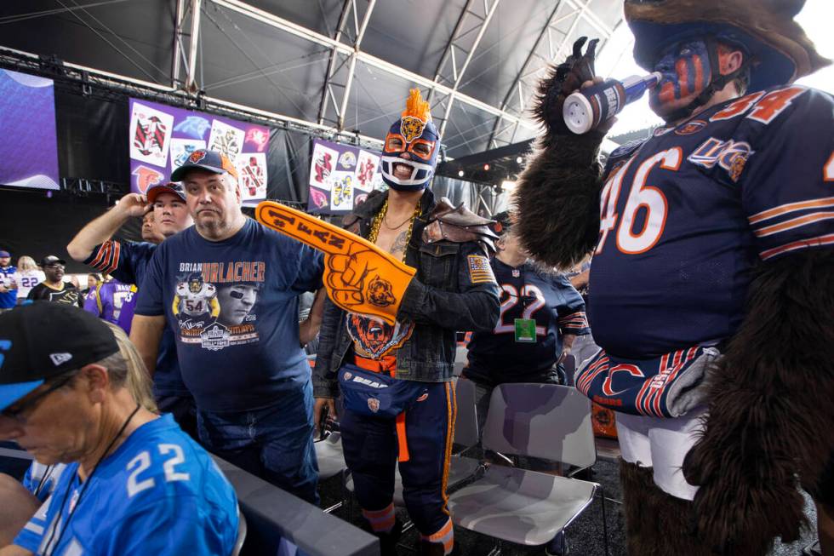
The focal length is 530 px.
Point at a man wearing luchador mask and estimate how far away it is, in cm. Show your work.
Location: (409, 345)
Edges: (389, 553), (416, 89)
Size in the image = sqrt((416 - 389)^2 + (553 - 89)^2) = 465 px
Actual size ≈ 160.8 cm
Distance from the camera = focal length * actual size / size in the image = 530 * 160.8 / 465 = 183.3 cm
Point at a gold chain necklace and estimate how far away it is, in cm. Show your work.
Location: (382, 217)
Edges: (371, 228), (419, 215)
Size in the image = sqrt((419 - 371)^2 + (228 - 215)^2) = 50 px
Actual size ≈ 19.1 cm
Distance from the camera = focal length * actual size / size in the image = 530 * 19.1 / 50 = 202.5 cm
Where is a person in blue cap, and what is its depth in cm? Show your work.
Location: (235, 326)
Edges: (191, 155), (281, 487)
Size in the image = sqrt((281 - 191)^2 + (487 - 155)^2) = 344 px
Actual size ≈ 126.0 cm
Distance from the camera = focal length * actual size / size in the image = 530 * 126.0 / 344 = 194.1 cm
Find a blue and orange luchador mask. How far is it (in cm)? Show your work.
Location: (411, 147)
Edges: (403, 190), (419, 90)
Size in the image = sqrt((419 - 403)^2 + (190 - 90)^2) = 101 px
Actual size ≈ 37.0 cm
Distance from the camera = focal length * actual size / size in the image = 530 * 37.0 / 101 = 194.2 cm
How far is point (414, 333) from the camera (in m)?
1.813
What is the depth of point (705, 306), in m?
1.178
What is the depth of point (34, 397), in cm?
111.0
